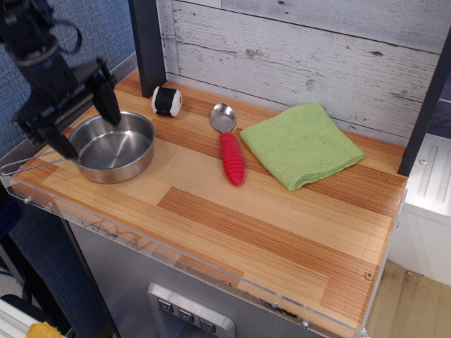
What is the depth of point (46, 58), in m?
0.34
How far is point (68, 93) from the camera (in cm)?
38.2
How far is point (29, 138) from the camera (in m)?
0.38
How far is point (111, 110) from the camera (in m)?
0.42
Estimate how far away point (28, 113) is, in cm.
37.5
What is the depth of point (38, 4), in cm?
32.8
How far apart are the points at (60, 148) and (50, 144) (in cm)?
1.2
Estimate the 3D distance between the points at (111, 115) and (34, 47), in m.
0.10
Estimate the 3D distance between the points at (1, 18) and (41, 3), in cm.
3.3
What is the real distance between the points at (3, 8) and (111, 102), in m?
0.12
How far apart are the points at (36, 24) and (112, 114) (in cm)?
11.6
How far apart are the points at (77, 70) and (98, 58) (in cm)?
2.3
